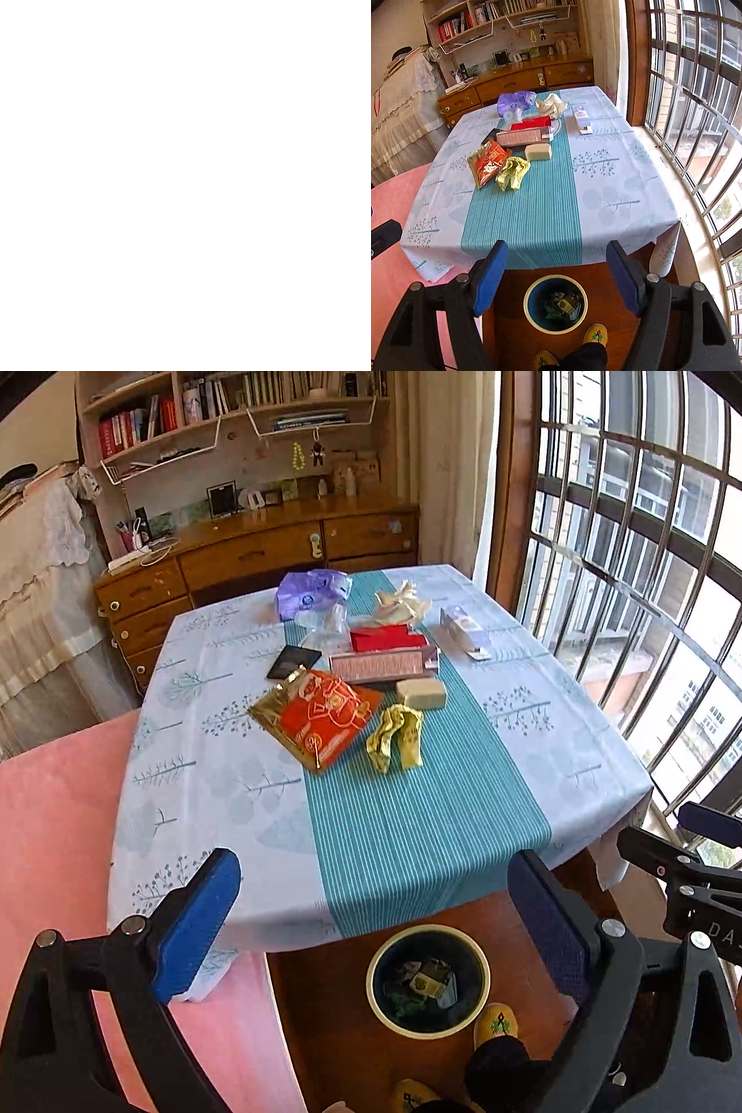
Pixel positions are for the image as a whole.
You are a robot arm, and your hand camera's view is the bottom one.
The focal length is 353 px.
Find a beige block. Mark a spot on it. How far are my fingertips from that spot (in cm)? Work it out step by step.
Where the fingertips would meet: at (368, 849), depth ≈ 13.1 cm
Beige block: at (420, 694), depth ≈ 40.9 cm
Forward = object depth − fingertip depth = 40.9 − 13.1 = 27.8 cm
Right of the fingertips ≈ 6.0 cm
Down from the fingertips ≈ -10.9 cm
Straight-line distance = √(forward² + right² + down²) = √(27.8² + 6.0² + (-10.9)²) = 30.5 cm
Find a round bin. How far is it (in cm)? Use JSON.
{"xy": [428, 980], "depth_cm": 74.1}
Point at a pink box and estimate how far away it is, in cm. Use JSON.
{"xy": [383, 665], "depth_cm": 41.9}
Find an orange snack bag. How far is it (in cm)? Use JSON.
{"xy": [316, 719], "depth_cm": 39.1}
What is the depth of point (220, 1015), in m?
0.333
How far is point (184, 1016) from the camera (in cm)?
30.7
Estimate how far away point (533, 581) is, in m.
0.961
